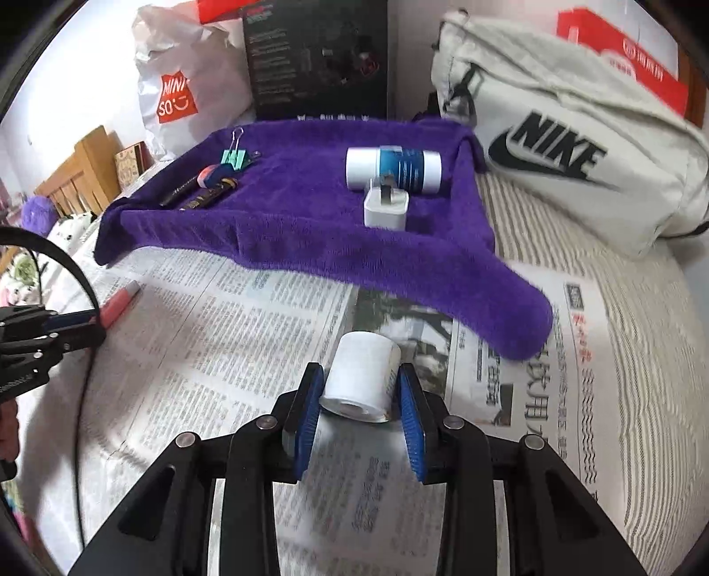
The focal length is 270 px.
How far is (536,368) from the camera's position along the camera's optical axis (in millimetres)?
122

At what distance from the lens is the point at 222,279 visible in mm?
169

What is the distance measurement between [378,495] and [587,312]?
0.17 meters

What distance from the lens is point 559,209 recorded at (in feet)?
0.71

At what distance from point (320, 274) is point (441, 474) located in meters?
0.12

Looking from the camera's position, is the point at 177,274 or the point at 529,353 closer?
the point at 529,353

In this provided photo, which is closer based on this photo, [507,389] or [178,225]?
[507,389]

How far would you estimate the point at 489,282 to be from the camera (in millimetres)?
120

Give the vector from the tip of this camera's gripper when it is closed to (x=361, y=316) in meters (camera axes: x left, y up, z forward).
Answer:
(0.000, 0.028, 0.020)

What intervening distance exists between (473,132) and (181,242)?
294mm

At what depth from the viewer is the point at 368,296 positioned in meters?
0.16

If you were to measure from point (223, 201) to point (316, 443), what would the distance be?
8.90 inches

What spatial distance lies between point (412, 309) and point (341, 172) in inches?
6.49

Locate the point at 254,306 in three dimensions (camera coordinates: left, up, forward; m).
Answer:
(0.064, -0.003, 0.155)

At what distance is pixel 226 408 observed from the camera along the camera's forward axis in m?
0.12

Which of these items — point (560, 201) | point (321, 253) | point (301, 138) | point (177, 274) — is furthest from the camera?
point (301, 138)

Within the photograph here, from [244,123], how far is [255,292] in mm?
363

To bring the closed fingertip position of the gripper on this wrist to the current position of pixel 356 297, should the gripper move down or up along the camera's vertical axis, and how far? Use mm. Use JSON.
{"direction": "up", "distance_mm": 38}

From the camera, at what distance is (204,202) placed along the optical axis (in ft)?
0.70

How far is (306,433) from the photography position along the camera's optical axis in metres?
0.08

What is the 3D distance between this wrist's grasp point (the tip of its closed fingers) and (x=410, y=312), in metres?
0.04

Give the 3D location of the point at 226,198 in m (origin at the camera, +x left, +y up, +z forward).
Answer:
(0.130, 0.100, 0.228)

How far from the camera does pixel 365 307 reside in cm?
15.2

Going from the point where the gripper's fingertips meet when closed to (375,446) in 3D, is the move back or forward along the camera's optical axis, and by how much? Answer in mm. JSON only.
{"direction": "back", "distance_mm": 23}

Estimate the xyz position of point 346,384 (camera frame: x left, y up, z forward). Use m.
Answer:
(0.005, -0.031, 0.099)

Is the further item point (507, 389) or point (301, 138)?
point (301, 138)

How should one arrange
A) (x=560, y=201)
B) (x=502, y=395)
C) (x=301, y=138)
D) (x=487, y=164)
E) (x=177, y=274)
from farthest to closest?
1. (x=301, y=138)
2. (x=487, y=164)
3. (x=560, y=201)
4. (x=177, y=274)
5. (x=502, y=395)
